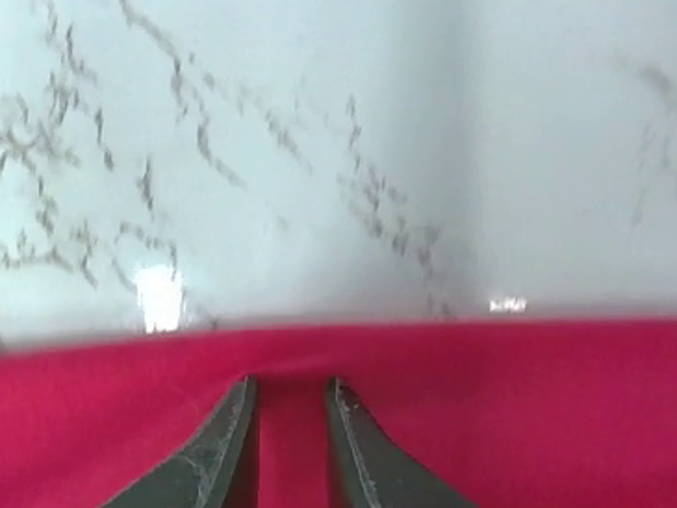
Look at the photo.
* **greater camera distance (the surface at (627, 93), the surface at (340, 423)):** surface at (627, 93)
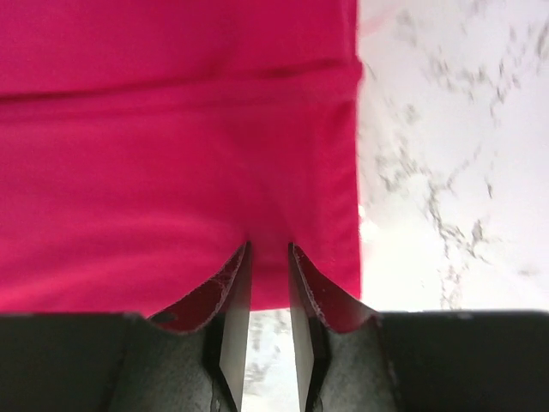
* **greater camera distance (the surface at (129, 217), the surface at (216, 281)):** surface at (129, 217)
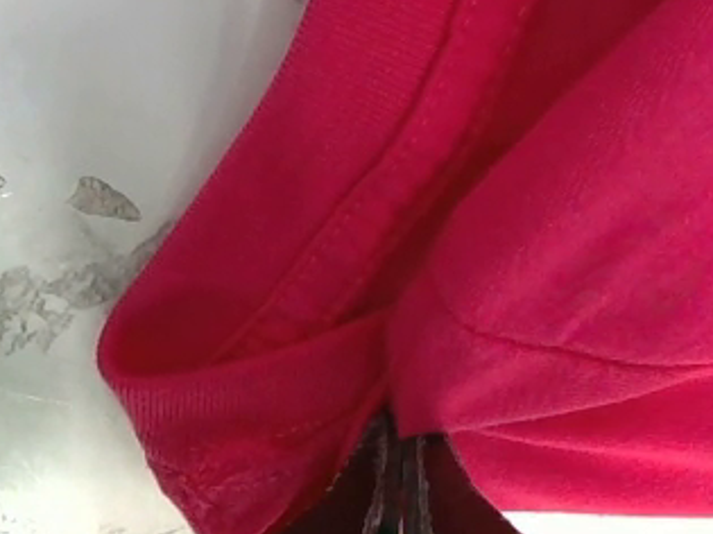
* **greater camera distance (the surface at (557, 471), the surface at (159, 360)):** surface at (557, 471)
